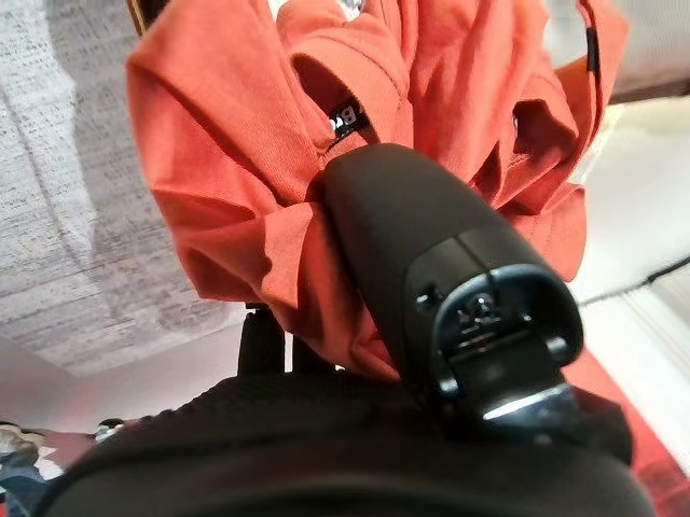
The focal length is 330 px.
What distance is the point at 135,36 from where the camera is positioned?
0.655m

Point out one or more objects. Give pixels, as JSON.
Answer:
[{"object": "cloth", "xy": [236, 161]}]
